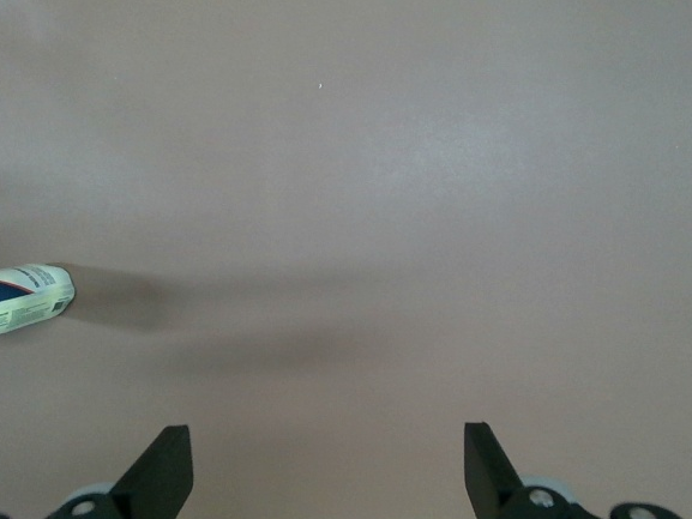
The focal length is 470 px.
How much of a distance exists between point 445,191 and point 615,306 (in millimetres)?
271

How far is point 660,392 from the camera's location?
60.4cm

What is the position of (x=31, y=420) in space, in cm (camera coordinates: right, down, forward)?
(-44.6, 22.9, 66.4)

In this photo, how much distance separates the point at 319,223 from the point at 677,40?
1.616ft

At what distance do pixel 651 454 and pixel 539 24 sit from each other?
1.926ft

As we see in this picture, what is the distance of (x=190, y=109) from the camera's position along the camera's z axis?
59.9cm

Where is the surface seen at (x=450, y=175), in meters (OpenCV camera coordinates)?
(0.133, -0.107, 0.589)

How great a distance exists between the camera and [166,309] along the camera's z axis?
63.2 cm

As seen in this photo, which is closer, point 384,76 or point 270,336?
point 384,76

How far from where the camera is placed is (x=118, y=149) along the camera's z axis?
611mm

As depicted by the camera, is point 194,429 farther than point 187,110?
Yes

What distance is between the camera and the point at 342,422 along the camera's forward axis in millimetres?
636

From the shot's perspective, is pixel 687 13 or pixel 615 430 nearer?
pixel 687 13

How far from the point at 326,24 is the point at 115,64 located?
274 mm

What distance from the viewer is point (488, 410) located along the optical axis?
0.622 metres

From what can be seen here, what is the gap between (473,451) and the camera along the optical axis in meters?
0.151

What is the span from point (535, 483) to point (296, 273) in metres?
0.439

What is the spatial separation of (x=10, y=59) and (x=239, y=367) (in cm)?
49.6

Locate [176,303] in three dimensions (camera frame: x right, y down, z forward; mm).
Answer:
(-228, 60, 631)

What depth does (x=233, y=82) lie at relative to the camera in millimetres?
591

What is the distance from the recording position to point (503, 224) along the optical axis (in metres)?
0.592
